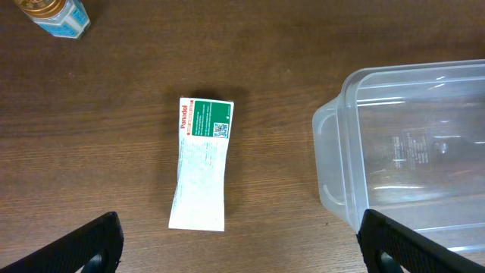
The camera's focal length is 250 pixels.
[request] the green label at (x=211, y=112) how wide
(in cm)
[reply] 3.4
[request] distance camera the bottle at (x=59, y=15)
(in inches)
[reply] 8.6
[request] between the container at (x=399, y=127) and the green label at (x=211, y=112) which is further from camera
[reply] container
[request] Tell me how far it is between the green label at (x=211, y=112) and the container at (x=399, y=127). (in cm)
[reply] 21.0
